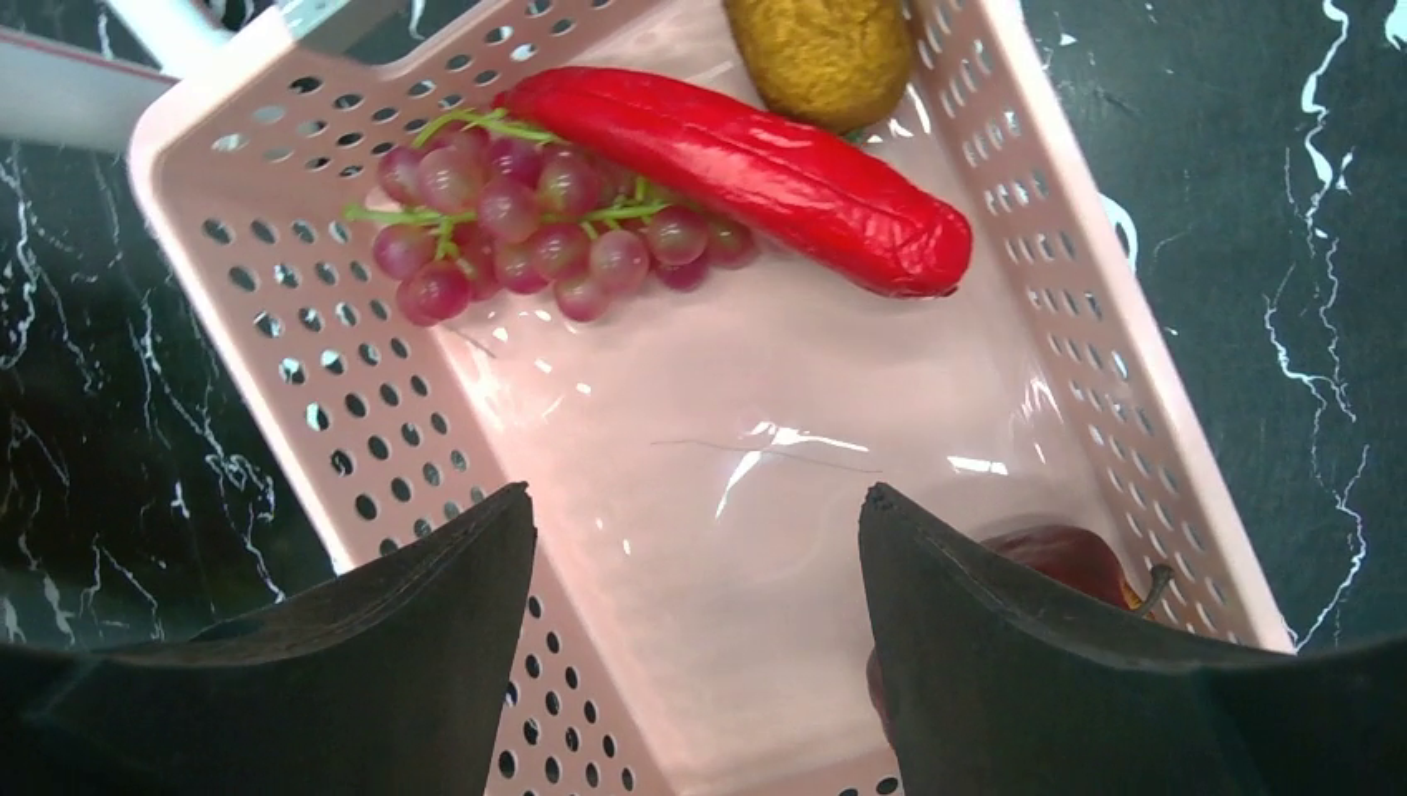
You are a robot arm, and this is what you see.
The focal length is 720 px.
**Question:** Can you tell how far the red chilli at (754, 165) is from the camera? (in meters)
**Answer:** around 0.179 meters

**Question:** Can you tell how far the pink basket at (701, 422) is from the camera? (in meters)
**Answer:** around 0.253 meters

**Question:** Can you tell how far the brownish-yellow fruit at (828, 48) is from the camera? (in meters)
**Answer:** around 0.172 meters

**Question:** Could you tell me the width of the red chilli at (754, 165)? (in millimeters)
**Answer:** around 27 millimeters

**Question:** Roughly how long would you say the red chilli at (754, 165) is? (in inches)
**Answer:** around 4.8 inches

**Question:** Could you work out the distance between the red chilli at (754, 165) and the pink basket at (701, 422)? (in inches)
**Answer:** around 3.9 inches

